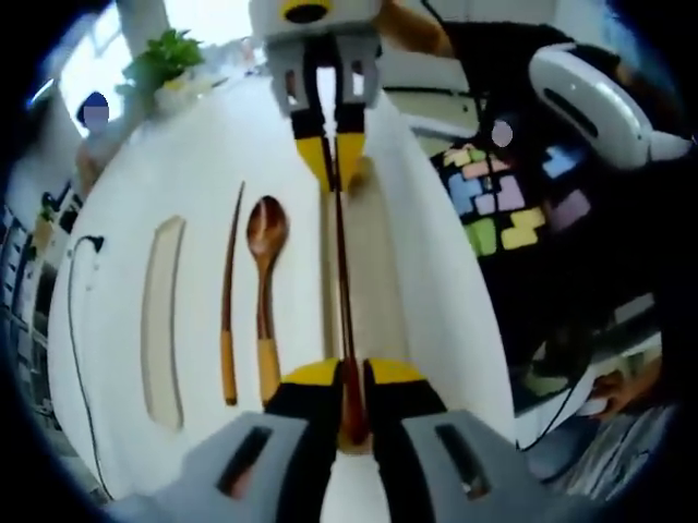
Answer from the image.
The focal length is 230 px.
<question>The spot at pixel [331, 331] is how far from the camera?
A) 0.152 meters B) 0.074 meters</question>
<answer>A</answer>
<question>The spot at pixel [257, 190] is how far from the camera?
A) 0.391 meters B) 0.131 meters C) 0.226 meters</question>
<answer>C</answer>
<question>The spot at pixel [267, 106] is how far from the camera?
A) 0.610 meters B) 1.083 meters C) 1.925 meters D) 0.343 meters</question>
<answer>D</answer>
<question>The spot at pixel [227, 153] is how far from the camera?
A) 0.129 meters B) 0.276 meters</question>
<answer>B</answer>
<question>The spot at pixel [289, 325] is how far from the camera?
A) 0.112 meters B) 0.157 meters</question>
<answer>B</answer>
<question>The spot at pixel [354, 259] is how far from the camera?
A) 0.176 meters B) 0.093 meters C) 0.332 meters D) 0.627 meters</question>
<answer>A</answer>
